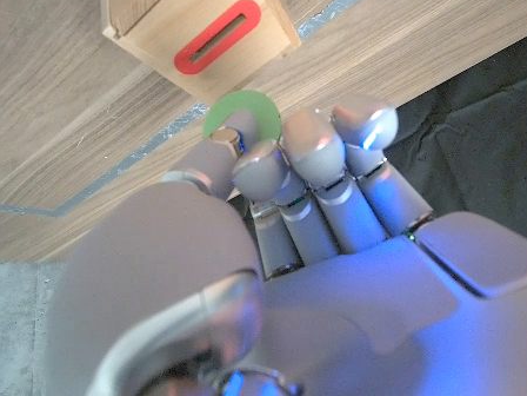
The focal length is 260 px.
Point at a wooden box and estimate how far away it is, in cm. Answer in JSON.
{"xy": [197, 19], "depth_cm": 14.9}
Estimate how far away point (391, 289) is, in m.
0.066
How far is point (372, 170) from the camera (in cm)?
9.9
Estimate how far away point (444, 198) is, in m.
0.451
